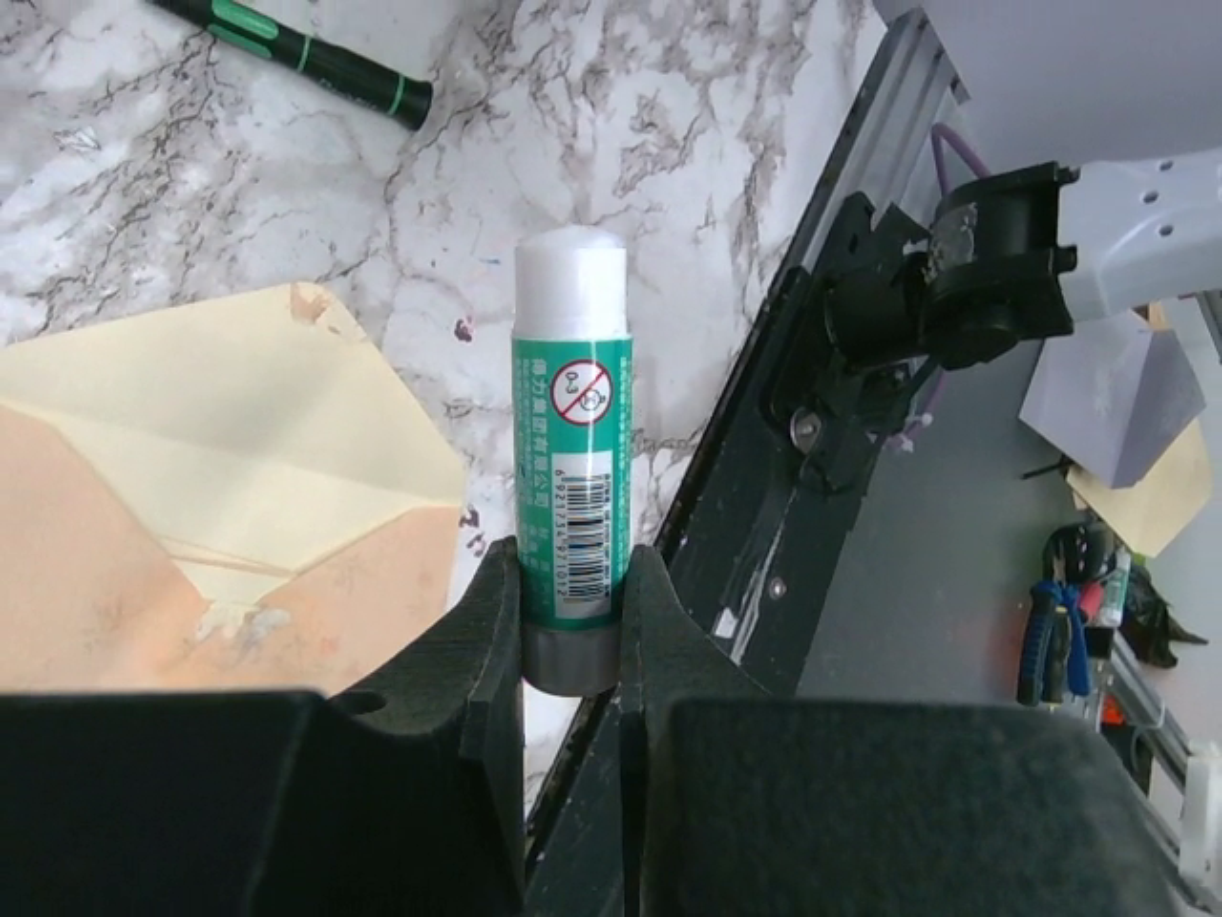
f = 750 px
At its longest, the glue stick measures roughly 7.5 cm.
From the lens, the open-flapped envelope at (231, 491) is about 25.4 cm away.
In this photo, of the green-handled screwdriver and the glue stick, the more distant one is the green-handled screwdriver.
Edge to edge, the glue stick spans 1.8 cm.
